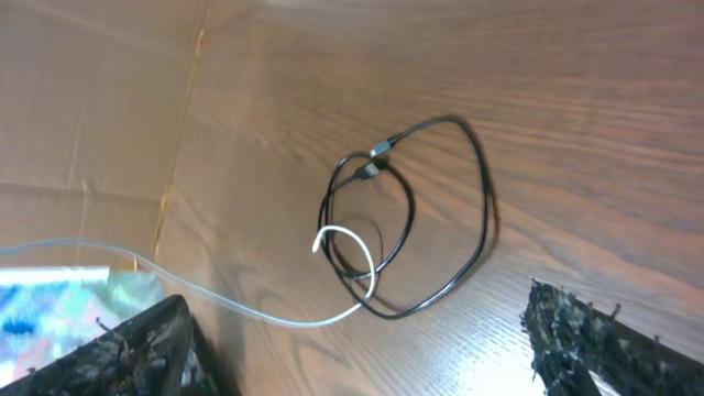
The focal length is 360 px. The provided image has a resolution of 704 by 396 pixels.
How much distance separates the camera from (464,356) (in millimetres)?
283

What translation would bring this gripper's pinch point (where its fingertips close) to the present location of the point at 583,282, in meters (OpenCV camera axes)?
(0.152, 0.021, 0.134)

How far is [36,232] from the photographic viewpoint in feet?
2.759

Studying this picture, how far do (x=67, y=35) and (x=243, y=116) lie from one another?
0.465m

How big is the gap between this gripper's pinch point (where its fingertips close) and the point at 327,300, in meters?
0.335

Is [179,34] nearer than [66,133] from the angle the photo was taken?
No

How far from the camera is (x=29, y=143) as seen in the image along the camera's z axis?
0.779 m

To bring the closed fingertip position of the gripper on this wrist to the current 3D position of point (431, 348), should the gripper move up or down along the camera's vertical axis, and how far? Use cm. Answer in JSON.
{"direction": "down", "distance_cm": 9.6}

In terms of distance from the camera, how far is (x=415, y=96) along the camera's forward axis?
13.94 inches

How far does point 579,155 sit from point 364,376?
11.00 inches

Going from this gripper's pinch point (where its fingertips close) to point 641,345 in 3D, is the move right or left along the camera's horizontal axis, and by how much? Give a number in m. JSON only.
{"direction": "right", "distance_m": 0.052}

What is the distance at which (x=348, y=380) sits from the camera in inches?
14.82

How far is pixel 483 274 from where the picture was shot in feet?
0.919

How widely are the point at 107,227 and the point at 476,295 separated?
0.974 m

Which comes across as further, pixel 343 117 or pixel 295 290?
pixel 295 290

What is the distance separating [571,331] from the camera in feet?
0.255

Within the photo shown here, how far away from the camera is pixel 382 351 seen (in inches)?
13.64

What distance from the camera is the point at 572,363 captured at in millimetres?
83

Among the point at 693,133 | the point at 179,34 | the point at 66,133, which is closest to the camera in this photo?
the point at 693,133

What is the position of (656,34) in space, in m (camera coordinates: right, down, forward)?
(0.188, -0.099, 0.217)

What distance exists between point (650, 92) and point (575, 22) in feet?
0.243

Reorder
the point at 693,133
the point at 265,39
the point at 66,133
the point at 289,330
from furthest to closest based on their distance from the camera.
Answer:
1. the point at 66,133
2. the point at 265,39
3. the point at 289,330
4. the point at 693,133

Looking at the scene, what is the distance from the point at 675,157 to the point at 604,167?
34 millimetres

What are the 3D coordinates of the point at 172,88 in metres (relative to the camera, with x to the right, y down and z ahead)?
(-0.453, -0.277, 0.912)

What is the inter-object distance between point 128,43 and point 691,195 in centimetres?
101.2

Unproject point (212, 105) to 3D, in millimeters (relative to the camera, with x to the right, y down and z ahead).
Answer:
(-300, -202, 788)

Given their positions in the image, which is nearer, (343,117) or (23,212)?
(343,117)
